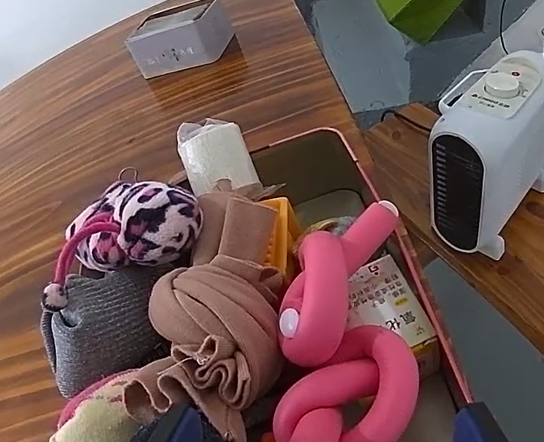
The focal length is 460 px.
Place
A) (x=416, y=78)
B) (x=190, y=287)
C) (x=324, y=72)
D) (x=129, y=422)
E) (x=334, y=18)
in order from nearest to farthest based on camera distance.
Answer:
(x=129, y=422), (x=190, y=287), (x=324, y=72), (x=416, y=78), (x=334, y=18)

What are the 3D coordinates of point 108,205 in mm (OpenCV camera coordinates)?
(-85, -10, 229)

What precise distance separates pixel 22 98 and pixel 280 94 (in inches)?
21.90

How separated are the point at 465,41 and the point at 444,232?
756 mm

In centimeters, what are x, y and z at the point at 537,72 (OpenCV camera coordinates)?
(32.5, -20.2, 49.1)

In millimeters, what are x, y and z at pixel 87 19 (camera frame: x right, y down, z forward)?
(-863, -947, 1860)

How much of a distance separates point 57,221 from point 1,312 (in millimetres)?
103

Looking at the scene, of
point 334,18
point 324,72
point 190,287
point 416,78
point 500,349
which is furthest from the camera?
point 334,18

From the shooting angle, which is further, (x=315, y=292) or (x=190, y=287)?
(x=190, y=287)

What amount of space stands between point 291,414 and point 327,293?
0.147 feet

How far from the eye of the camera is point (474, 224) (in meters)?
0.53

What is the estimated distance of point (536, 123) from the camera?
48.7 cm

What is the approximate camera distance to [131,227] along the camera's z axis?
20.5 cm

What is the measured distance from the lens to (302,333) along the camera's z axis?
16.0 cm

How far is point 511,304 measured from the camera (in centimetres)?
53.1

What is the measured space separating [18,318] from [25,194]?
0.19m

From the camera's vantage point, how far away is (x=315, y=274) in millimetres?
166

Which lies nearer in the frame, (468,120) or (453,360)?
(453,360)

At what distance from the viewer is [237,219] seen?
209 millimetres

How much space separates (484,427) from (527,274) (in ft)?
1.79

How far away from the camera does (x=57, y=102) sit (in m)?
0.63

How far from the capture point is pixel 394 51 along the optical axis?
49.21 inches

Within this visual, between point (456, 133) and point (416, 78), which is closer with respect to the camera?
point (456, 133)
